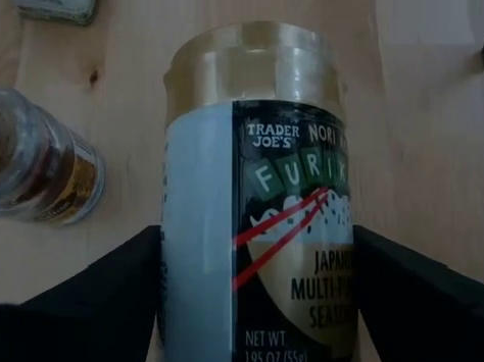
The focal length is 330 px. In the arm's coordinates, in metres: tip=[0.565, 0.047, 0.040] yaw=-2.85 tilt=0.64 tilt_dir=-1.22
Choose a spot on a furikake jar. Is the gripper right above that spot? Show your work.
Furikake jar: pixel (251, 219)
Where the gripper would land: (256, 239)
Error right in the picture ≈ -0.003 m
Error up in the picture ≈ 0.001 m
Picture right, in the arm's axes = (cos(yaw), sin(yaw)) = (cos(-2.85), sin(-2.85)) = (-0.958, -0.287)
Picture up, in the arm's axes = (-sin(yaw), cos(yaw)) = (0.287, -0.958)
Move = error right × picture right + error up × picture up = -0.003 × (-0.958, -0.287) + 0.001 × (0.287, -0.958) = (0.003, 0.000) m
Target = tip + move = (0.565, 0.047) + (0.003, 0.000) = (0.568, 0.047) m
Length of the move = √(0.003² + 0.000²) = 0.003 m
Lined up (within 0.02 m)? 0.003 < 0.02, so yes
